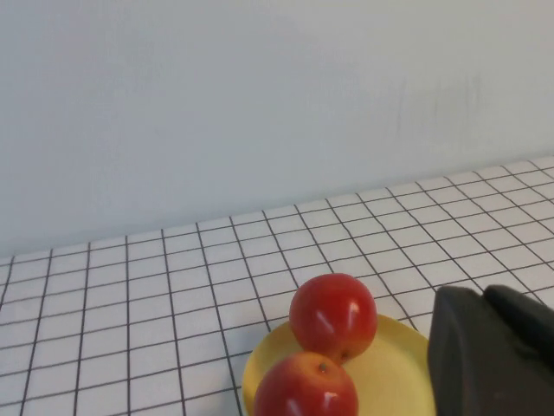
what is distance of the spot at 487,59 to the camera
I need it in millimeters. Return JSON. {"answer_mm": 732}
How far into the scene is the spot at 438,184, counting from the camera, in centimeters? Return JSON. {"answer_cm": 78.3}
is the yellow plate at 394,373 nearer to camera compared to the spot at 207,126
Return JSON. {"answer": true}
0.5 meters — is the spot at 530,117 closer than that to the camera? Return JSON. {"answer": false}
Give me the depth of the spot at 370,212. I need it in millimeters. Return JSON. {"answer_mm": 736}
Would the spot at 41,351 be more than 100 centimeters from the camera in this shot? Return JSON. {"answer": false}
